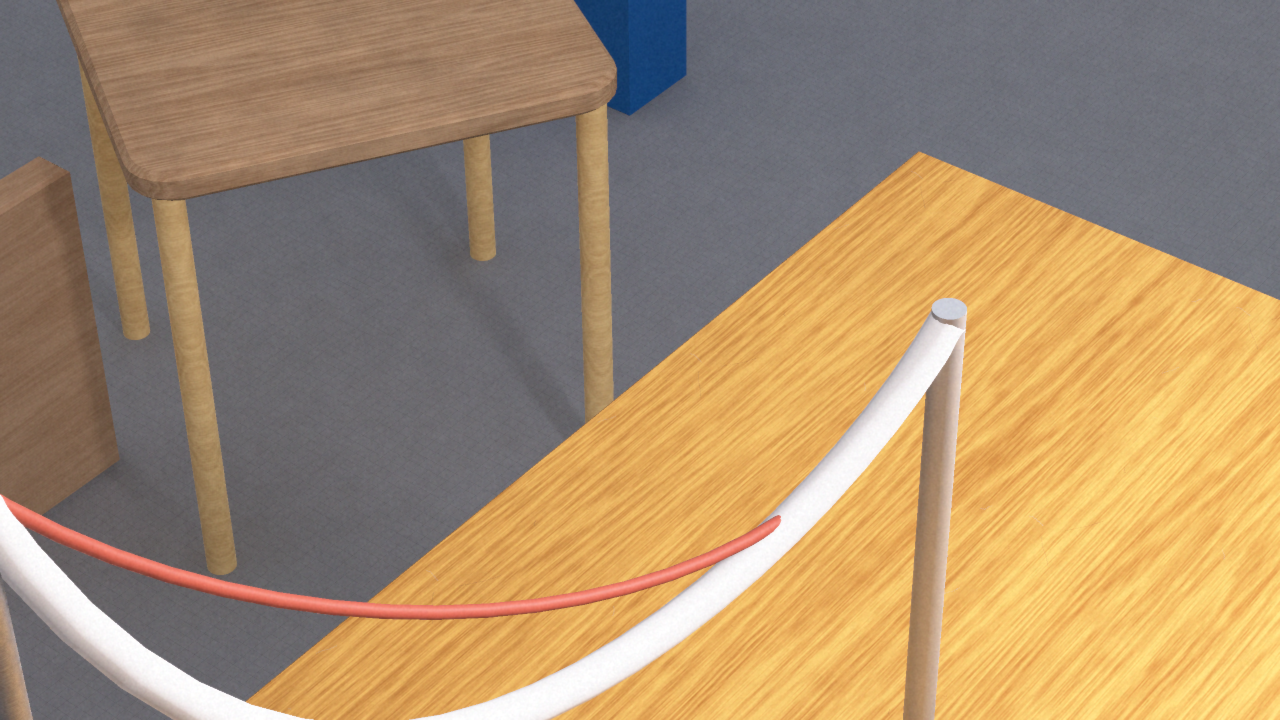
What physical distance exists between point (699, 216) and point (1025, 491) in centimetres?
169.2

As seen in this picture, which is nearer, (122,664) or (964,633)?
(122,664)

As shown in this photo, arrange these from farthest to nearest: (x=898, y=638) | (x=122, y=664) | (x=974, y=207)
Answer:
(x=974, y=207) → (x=898, y=638) → (x=122, y=664)

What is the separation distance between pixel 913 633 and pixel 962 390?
35.3 centimetres

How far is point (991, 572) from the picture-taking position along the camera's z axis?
1303 millimetres

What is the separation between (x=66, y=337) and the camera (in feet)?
8.446

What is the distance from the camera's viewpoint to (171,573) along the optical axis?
0.812 metres

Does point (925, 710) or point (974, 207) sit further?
point (974, 207)

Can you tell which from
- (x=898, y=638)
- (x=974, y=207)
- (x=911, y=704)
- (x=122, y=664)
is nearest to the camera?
(x=122, y=664)

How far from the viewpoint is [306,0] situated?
250.6 cm

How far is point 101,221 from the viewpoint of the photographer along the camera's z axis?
3.026 metres

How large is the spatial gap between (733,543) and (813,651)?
30.4cm

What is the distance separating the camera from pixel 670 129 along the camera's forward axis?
315.3 cm

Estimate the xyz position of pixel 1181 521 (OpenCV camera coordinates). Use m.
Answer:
(0.262, 0.078, 1.329)

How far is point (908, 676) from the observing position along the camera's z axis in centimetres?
108.9

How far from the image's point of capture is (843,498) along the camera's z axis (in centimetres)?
134.5

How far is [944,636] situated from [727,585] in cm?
31.9

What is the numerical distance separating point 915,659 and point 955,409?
0.420ft

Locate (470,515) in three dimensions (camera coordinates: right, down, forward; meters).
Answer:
(-0.163, 0.150, 2.644)

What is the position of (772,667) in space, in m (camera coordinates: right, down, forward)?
(0.061, 0.141, 1.256)

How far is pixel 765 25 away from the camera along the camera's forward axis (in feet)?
10.905

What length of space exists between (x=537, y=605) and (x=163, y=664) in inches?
5.67
